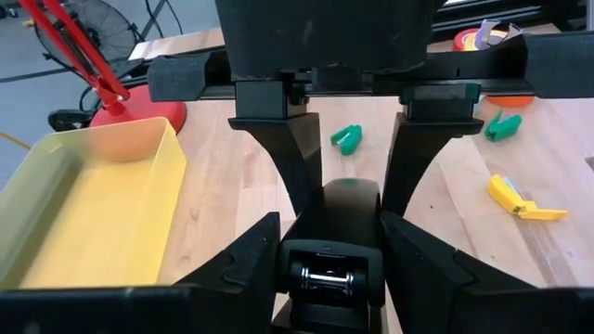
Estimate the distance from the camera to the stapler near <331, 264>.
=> The distance from the camera to the stapler near <331, 264> comes out to 8.2 centimeters.
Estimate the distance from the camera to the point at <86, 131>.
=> The distance from the camera to the point at <86, 131> comes out to 38.9 centimeters.
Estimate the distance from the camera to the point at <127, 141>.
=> The distance from the camera to the point at <127, 141> comes out to 40.3 centimeters.
